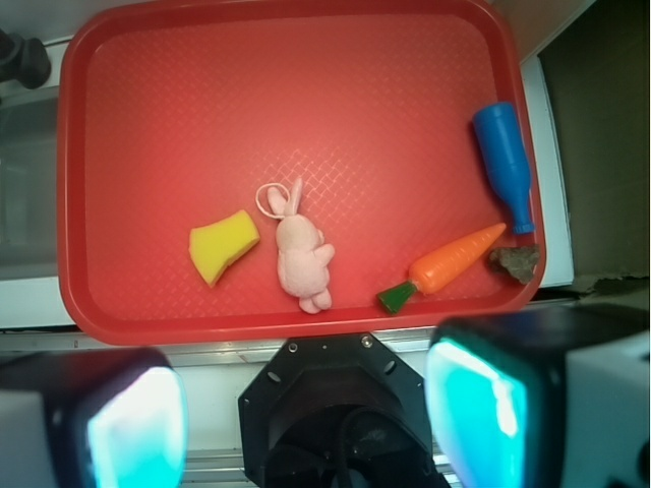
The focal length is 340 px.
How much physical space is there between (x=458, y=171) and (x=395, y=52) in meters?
0.123

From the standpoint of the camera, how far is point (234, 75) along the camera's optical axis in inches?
11.58

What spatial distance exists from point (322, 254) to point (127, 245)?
0.169 m

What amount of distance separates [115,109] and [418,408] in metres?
0.364

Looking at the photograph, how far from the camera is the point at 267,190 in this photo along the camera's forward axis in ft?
0.944

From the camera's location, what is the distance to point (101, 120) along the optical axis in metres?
0.290

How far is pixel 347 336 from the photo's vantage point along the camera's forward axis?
0.273 metres

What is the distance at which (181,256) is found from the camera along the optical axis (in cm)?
28.5

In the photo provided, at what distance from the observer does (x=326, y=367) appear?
26.7cm

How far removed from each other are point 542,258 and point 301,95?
250mm

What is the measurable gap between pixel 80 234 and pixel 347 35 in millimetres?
296

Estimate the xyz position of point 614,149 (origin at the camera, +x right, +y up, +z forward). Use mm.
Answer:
(247, 80, 246)

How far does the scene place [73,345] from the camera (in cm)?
28.7

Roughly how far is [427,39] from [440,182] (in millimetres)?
136

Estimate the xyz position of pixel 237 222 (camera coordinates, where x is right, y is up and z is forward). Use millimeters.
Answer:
(-59, 22, 277)

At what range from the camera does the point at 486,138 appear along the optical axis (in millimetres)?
278

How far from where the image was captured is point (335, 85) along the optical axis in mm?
296

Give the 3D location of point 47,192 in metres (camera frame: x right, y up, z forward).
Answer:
(-0.243, 0.052, 0.295)
